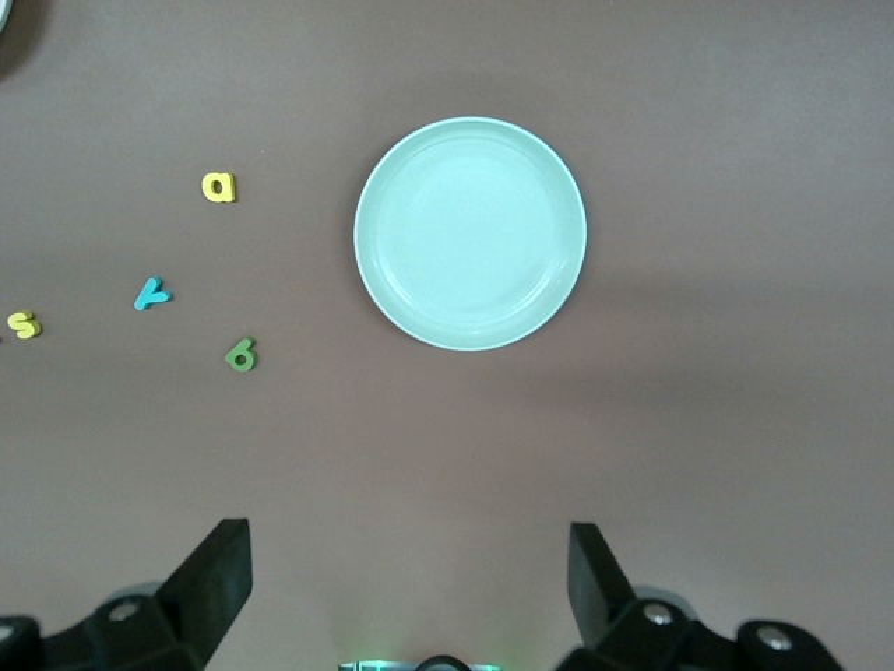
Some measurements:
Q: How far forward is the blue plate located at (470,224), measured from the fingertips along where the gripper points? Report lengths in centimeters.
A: About 32.9cm along the axis.
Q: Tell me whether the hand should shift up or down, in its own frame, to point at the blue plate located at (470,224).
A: Move up.
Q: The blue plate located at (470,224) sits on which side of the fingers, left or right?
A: Confirmed: right.
